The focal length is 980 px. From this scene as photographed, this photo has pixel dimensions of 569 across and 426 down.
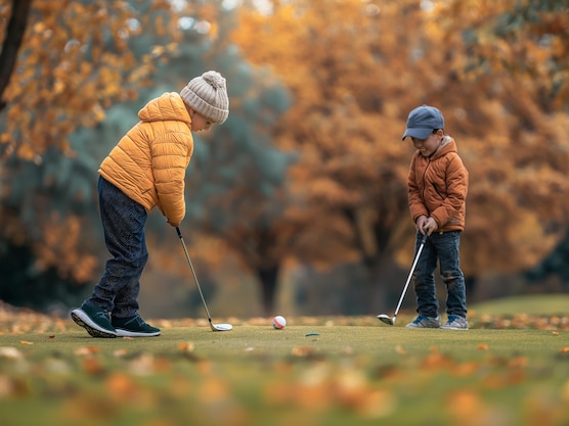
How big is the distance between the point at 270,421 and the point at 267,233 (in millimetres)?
27195

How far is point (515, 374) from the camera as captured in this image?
429 centimetres

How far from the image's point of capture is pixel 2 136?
14.2 meters

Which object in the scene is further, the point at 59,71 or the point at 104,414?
the point at 59,71

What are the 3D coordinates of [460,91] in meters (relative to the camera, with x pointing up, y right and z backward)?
(3.41, 4.92, -27.40)

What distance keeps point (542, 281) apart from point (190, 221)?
14.1 meters

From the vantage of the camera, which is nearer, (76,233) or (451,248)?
(451,248)

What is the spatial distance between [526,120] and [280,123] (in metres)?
7.22

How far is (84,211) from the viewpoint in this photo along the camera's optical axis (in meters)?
24.0

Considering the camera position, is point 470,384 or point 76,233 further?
point 76,233

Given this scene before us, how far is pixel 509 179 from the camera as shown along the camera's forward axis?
26105 millimetres

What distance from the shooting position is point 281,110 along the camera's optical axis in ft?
92.3

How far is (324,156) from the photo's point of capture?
2821cm

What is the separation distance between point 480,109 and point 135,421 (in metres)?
25.2

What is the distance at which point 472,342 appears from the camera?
6.63m

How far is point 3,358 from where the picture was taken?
17.2 ft

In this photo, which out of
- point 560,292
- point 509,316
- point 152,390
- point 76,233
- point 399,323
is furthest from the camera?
point 560,292

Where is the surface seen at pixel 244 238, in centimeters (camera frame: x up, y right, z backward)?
(-80, -126, -3050)

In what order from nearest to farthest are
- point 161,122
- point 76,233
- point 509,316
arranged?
point 161,122, point 509,316, point 76,233

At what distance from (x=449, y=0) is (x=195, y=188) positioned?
39.0ft

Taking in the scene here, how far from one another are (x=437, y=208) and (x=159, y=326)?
3.60m

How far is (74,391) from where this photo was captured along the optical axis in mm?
3746

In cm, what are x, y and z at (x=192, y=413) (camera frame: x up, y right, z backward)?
(-65, -30, -320)
